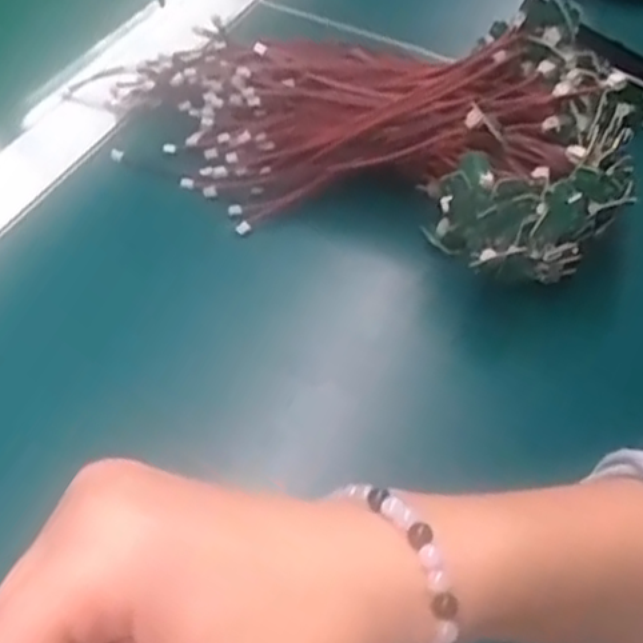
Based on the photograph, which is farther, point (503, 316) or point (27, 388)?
point (503, 316)

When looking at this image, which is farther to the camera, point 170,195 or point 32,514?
point 170,195

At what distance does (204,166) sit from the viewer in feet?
1.677

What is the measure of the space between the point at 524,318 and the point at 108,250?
0.220 meters

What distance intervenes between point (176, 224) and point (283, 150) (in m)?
0.078

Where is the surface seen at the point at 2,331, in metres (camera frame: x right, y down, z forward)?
(-0.148, 0.005, 0.416)

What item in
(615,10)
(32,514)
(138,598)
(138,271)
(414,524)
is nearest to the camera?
(138,598)

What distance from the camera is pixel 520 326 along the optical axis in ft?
1.508

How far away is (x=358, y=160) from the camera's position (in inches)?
19.77

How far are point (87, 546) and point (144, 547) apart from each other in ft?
0.036

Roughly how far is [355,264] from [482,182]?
0.080m

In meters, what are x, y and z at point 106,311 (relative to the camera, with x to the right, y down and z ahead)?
(-0.105, -0.004, 0.436)

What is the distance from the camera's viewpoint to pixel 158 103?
1.745 ft

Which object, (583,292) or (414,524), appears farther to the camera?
(583,292)

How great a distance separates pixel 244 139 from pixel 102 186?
84 mm

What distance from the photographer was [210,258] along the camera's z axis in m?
0.469

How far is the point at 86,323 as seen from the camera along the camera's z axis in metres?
0.430

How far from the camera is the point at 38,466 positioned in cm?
39.9

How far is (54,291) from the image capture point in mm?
439

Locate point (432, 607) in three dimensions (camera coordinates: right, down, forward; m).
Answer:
(0.026, 0.066, 0.198)

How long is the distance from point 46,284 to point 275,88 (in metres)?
0.171

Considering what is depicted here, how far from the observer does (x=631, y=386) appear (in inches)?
17.58

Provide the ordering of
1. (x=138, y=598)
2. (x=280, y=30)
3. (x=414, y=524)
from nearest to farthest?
(x=138, y=598)
(x=414, y=524)
(x=280, y=30)
